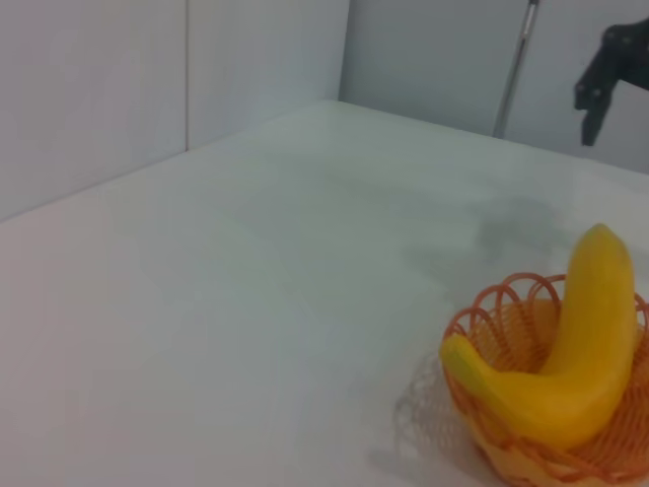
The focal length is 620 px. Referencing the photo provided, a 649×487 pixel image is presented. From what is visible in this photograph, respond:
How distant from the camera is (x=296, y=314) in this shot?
1.457 ft

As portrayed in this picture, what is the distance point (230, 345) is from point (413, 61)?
2.310ft

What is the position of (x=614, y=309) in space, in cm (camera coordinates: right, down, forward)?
(17.3, 3.7, 36.4)

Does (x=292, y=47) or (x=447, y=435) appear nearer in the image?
(x=447, y=435)

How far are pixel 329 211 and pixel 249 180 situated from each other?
0.345 ft

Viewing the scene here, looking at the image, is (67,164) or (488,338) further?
(67,164)

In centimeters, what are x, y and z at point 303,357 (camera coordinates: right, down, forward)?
(-0.9, 7.2, 40.1)

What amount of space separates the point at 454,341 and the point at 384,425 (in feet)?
0.29

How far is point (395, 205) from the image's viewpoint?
646 mm

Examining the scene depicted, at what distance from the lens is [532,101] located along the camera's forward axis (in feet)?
2.98

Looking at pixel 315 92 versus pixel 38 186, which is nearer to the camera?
pixel 38 186

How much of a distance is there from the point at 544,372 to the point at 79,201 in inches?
16.80

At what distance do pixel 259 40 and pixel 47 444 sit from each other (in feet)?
1.96

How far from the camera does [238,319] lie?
0.43m

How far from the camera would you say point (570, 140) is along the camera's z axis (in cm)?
90.1

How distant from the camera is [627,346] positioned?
351mm

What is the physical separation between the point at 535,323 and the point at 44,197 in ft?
1.40

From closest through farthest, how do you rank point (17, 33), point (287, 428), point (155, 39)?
point (287, 428) → point (17, 33) → point (155, 39)

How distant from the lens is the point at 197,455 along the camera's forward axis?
320 millimetres

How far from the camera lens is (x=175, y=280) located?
1.532 ft

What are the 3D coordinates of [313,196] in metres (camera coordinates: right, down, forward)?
(-0.004, -0.052, 0.641)

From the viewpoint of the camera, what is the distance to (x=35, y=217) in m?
0.53

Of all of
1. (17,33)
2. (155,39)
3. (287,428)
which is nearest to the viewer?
(287,428)
